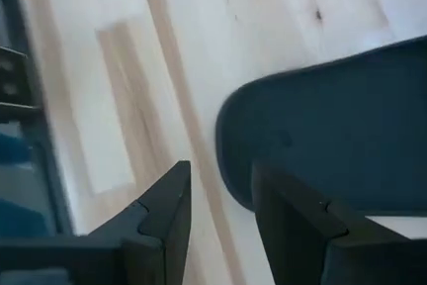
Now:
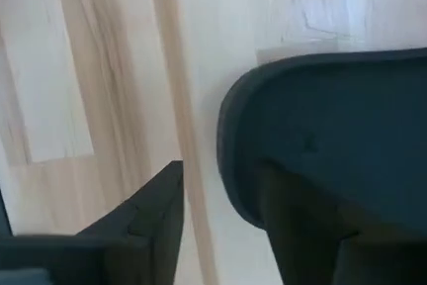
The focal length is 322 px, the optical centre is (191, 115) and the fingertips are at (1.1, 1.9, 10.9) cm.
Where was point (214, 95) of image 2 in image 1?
[214, 120]
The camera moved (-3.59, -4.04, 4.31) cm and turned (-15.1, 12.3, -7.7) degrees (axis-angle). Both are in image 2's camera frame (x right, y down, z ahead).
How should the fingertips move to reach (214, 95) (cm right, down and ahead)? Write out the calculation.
In image 1: (214, 120)
Lens distortion: small
Corrected for the turn = (214, 120) rotated by (15.1, -12.3, 7.7) degrees = (149, 31)
Disparity in x = 149 − 214 = -65 px
Pixels from centre = 149 − 191 = -42 px
Depth = (focal length × move right − pixels from centre × move ahead) ÷ disparity = (322 × (-3.59) − (-42) × 4.31) ÷ (-65) = (-1155.98 − (-181.02)) ÷ (-65) = -974.96 ÷ (-65) = 15.0 cm
Right of the camera = (x − centre x) × depth ÷ focal length = (214 − 191) × 15.0 ÷ 322 = 1.1 cm
Down from the camera = (y − centre y) × depth ÷ focal length = (95 − 115) × 15.0 ÷ 322 = -0.9 cm
Offset = (right, down, depth) − fingertips = (1.1, -0.9, 15.0) − (1.1, 1.9, 10.9) = (0.0, -2.8, 4.1) cm
Would closing now pinch that exact spot? no
